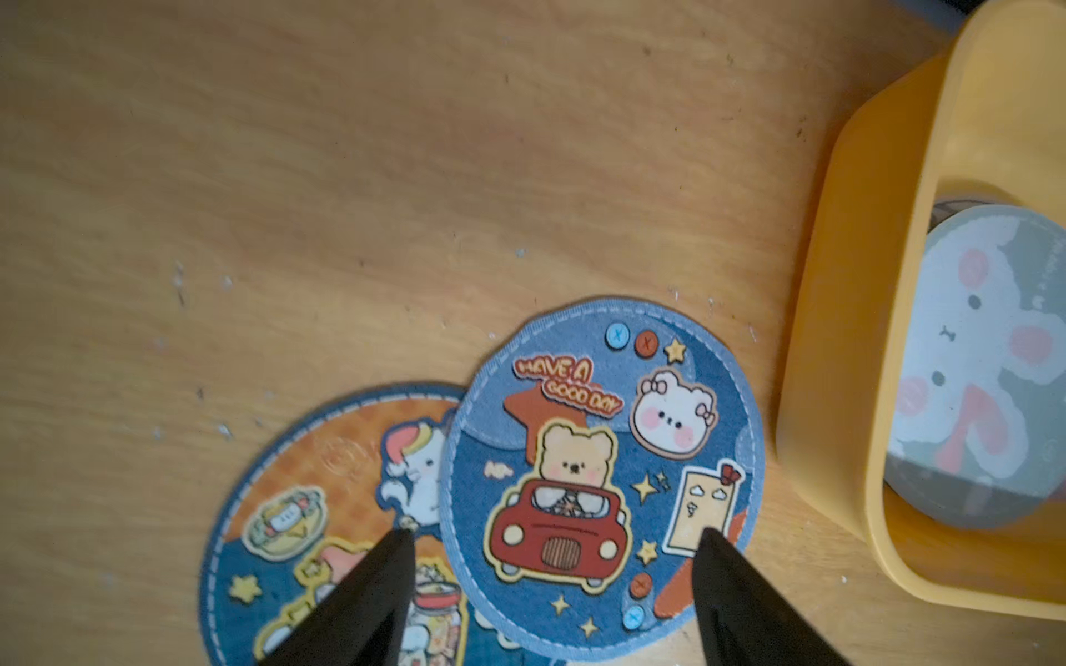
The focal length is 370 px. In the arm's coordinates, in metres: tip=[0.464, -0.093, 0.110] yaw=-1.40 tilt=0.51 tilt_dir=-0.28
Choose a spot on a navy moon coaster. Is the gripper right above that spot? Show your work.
Navy moon coaster: at (605, 454)
Spot straight below the gripper: (492, 436)
Gap right in the image ~ 0.061 m
Gap up in the image ~ -0.012 m
Image right, in the arm's axes = (cos(yaw), sin(yaw)) = (cos(-1.40), sin(-1.40)) = (0.170, -0.985)
Image up, in the arm's axes = (-sin(yaw), cos(yaw)) = (0.985, 0.170)
Move = gap right * image right + gap up * image up = 0.061 * (0.170, -0.985) + (-0.012) * (0.985, 0.170) = (-0.001, -0.062) m
Goal = tip + move = (0.464, -0.093) + (-0.001, -0.062) = (0.463, -0.155) m
Distance to move = sqrt((-0.001)**2 + (-0.062)**2) = 0.062 m
Lined up (within 0.02 m)? 0.062 >= 0.02, so no
